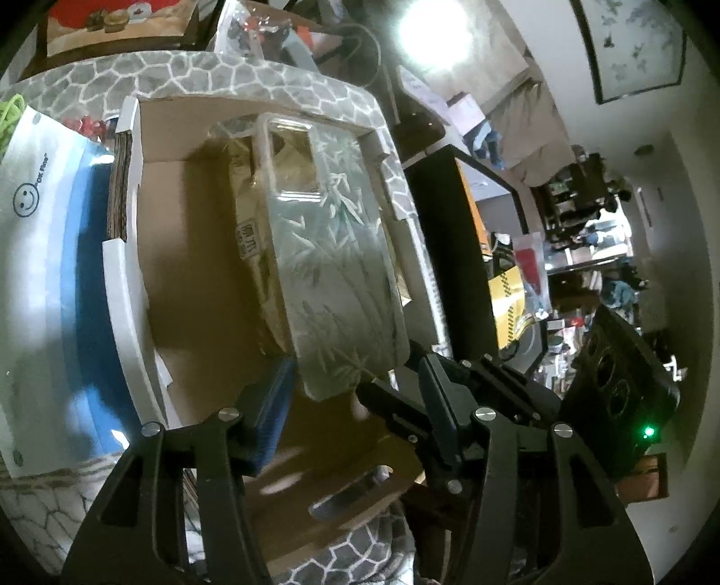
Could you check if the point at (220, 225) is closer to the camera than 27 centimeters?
yes

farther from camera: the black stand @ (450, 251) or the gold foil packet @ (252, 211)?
the black stand

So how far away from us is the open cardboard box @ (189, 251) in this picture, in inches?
5.8 inches

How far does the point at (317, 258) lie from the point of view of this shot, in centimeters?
13.9 centimeters

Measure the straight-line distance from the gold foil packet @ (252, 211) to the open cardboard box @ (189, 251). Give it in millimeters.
52 millimeters

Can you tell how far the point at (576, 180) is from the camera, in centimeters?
186.0 centimeters

